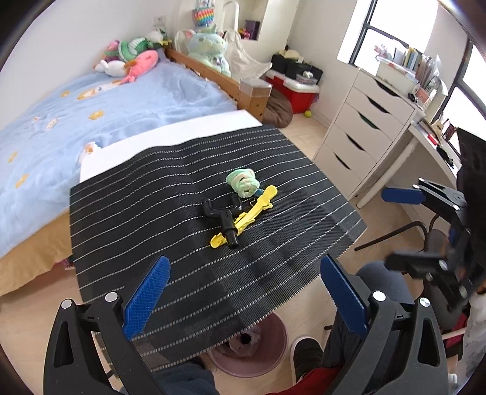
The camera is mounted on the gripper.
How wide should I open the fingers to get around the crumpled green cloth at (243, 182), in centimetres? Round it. 4 centimetres
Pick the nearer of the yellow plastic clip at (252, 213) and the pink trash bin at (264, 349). the yellow plastic clip
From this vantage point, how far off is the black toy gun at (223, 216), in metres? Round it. 0.22 metres
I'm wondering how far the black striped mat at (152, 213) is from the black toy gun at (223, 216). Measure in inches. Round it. 4 inches
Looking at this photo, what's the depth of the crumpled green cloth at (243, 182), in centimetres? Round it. 24 centimetres
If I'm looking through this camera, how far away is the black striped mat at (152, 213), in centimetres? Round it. 22 centimetres
